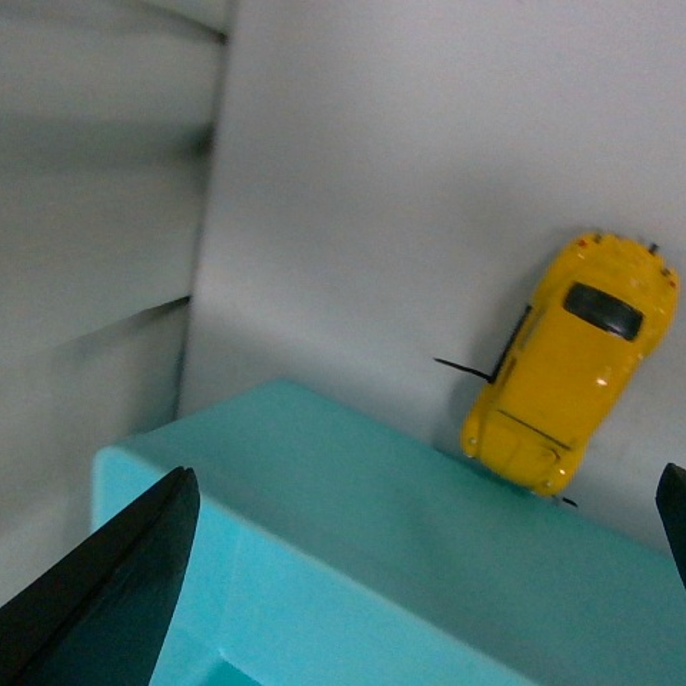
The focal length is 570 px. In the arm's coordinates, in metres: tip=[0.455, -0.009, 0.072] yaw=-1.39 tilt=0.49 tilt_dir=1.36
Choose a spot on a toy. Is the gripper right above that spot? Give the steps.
Toy: at (568, 365)
Spot straight below the gripper: (532, 322)
Error right in the picture ≈ 0.014 m
Error up in the picture ≈ -0.012 m
Picture right, in the arm's axes = (cos(yaw), sin(yaw)) = (cos(-1.39), sin(-1.39)) = (0.180, -0.984)
Picture up, in the arm's axes = (-sin(yaw), cos(yaw)) = (0.984, 0.180)
Move = error right × picture right + error up × picture up = 0.014 × (0.180, -0.984) + (-0.012) × (0.984, 0.180) = (-0.009, -0.016) m
Goal = tip + move = (0.455, -0.009) + (-0.009, -0.016) = (0.446, -0.025) m
Distance to move = √((-0.009)² + (-0.016)²) = 0.018 m
Lined up (within 0.02 m)? 0.018 < 0.02, so yes
